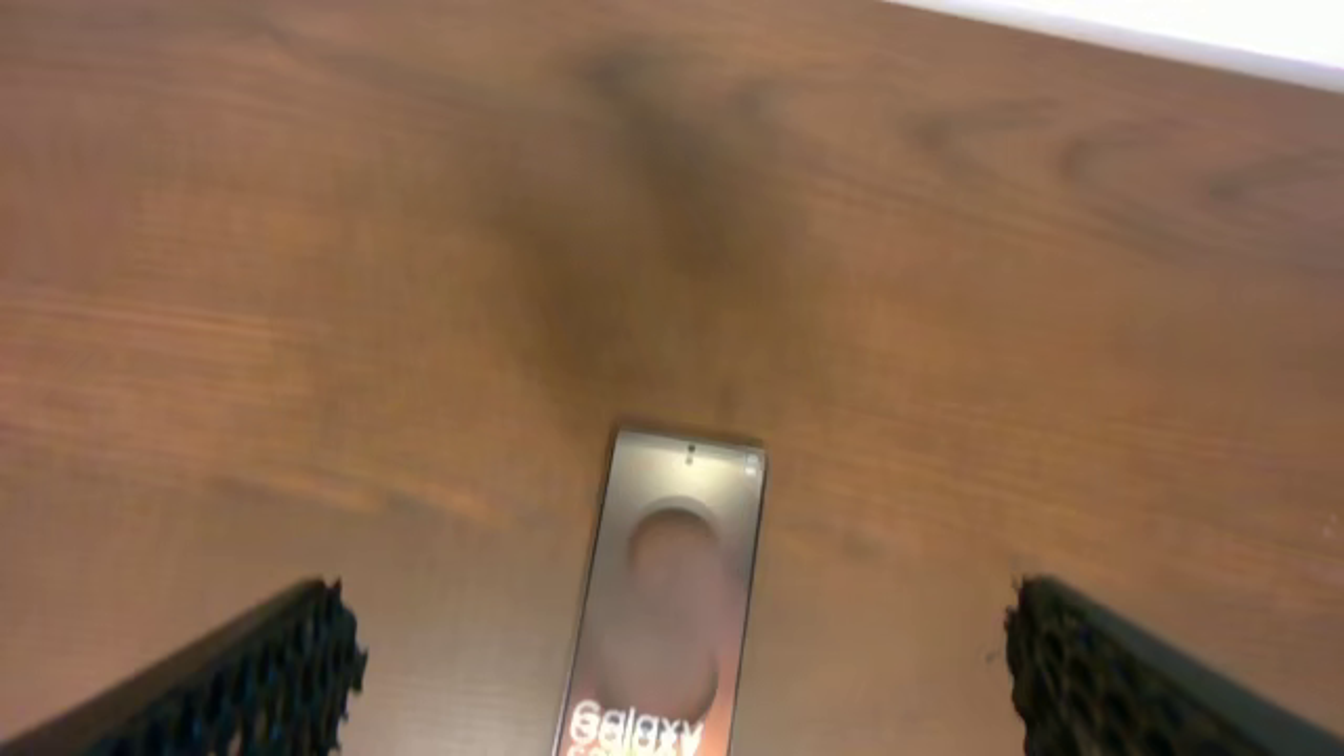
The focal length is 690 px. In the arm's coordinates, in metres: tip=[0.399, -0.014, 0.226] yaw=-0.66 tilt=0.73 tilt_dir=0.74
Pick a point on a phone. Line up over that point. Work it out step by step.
Phone: at (677, 589)
Where the gripper would land: (598, 579)
Error right in the image ≈ 0.037 m
Error up in the image ≈ -0.004 m
Image right, in the arm's axes = (cos(yaw), sin(yaw)) = (cos(-0.66), sin(-0.66)) = (0.790, -0.613)
Image up, in the arm's axes = (-sin(yaw), cos(yaw)) = (0.613, 0.790)
Move = error right × image right + error up × image up = 0.037 × (0.790, -0.613) + (-0.004) × (0.613, 0.790) = (0.027, -0.026) m
New position = tip + move = (0.399, -0.014) + (0.027, -0.026) = (0.426, -0.040) m
Length of the move = √(0.027² + (-0.026)²) = 0.037 m
Lined up before the move (within 0.02 m)? 0.037 ≥ 0.02, so no
